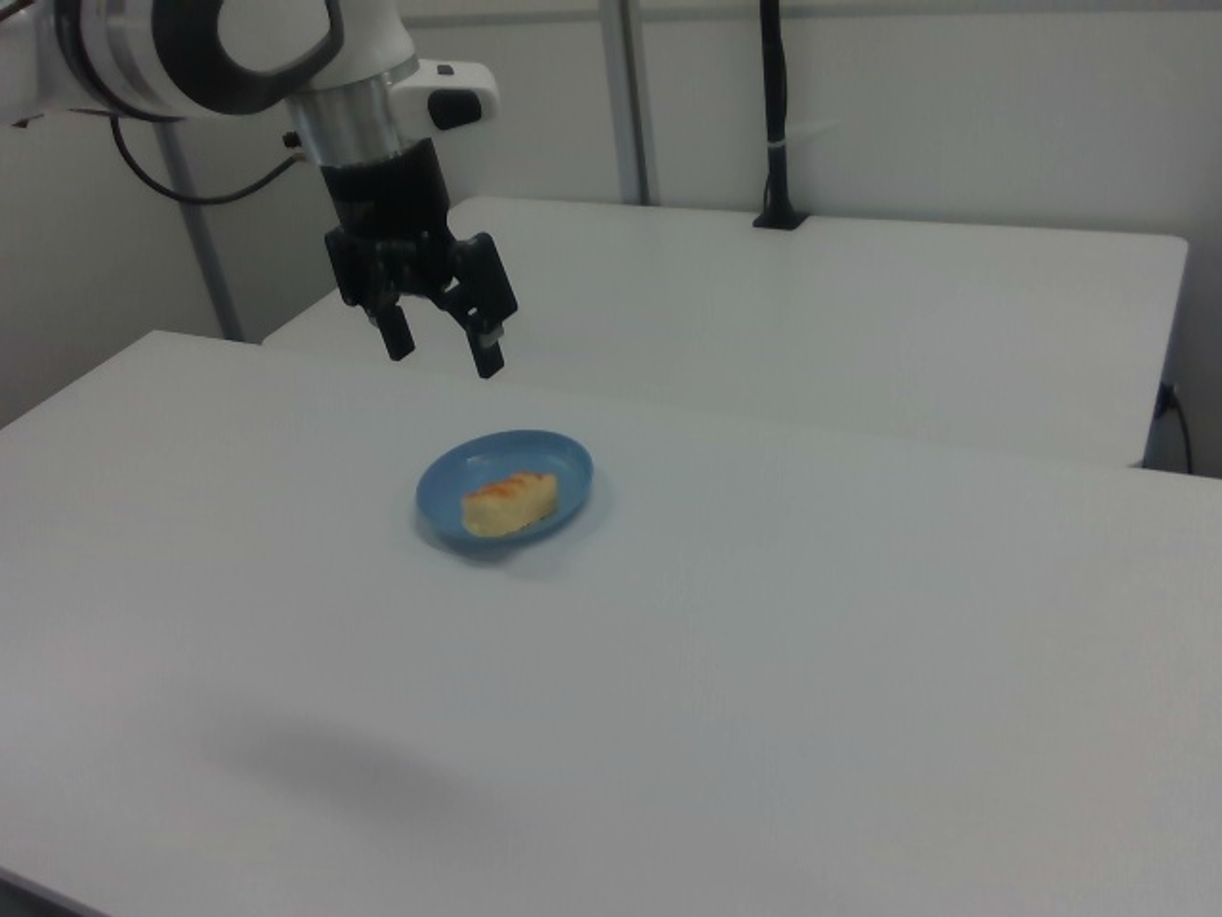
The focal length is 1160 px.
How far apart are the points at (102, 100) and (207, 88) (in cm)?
10.1
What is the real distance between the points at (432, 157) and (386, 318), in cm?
14.1
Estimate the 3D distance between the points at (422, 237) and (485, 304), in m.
0.06
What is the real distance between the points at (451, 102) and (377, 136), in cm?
5.1
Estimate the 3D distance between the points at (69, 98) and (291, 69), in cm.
14.4
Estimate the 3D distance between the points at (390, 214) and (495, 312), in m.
0.09
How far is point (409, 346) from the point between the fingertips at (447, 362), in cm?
4.4
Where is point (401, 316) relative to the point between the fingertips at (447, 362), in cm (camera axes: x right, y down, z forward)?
-3.6, -3.6, 1.5
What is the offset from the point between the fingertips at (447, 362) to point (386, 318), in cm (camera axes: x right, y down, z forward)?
-4.6, -3.3, 0.3
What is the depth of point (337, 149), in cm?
72.1
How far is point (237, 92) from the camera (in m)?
0.63
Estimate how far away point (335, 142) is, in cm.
71.8
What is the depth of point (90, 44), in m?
0.64
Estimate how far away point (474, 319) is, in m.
0.79
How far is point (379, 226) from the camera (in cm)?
75.4
